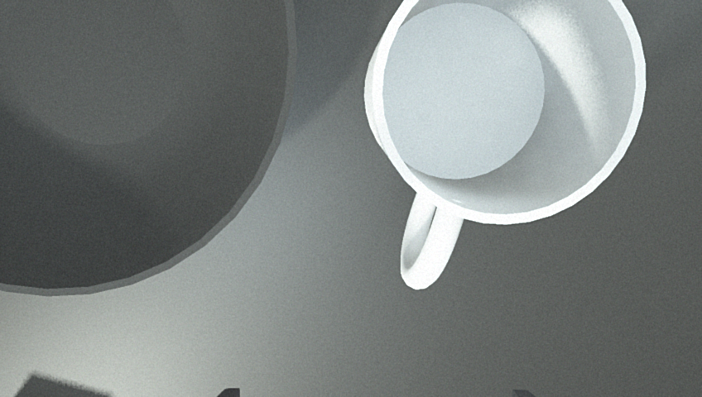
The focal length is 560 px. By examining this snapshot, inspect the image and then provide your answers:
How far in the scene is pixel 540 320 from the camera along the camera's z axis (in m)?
0.276

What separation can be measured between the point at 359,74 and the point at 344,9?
0.096 feet

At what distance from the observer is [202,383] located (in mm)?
281

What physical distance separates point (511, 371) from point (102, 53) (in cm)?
24.4

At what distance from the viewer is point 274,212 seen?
0.266m

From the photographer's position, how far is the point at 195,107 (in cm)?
25.2

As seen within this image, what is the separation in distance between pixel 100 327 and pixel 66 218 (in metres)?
0.064

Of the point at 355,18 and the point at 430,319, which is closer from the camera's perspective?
the point at 355,18

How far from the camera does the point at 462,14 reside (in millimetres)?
247

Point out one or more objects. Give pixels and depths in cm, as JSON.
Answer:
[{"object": "mug", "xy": [501, 111], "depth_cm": 25.5}, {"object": "bowl", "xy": [132, 132], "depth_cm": 25.6}]

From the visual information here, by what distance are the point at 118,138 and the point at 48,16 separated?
0.195ft

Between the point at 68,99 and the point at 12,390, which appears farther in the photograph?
the point at 12,390

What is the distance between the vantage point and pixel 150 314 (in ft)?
0.902

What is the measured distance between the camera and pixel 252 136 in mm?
224

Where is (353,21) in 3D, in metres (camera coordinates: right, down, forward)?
(0.001, -0.079, 0.252)

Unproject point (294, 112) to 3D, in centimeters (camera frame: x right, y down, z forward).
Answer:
(-2.6, -3.9, 25.8)

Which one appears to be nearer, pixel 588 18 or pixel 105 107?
pixel 588 18

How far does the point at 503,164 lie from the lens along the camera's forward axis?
259 millimetres
